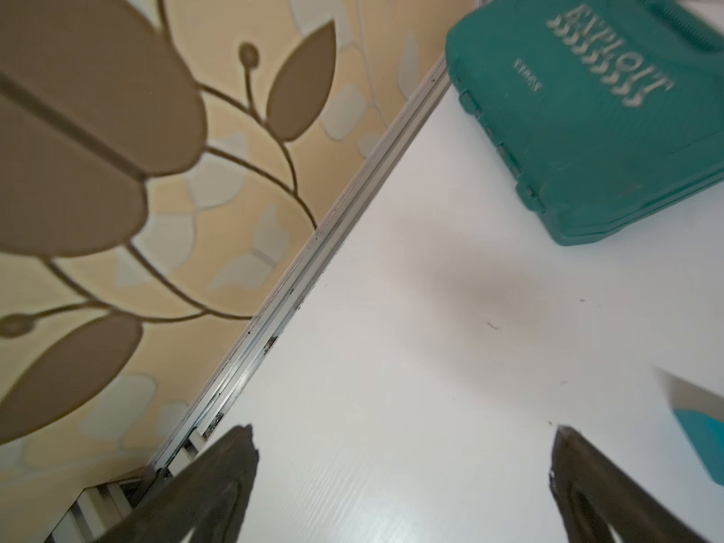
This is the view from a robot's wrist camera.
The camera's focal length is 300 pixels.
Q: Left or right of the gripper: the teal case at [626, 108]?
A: right
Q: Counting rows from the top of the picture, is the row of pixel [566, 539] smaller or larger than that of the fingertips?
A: larger
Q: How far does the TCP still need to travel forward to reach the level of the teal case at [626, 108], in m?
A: 0.192 m
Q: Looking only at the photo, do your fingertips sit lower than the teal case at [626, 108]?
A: yes
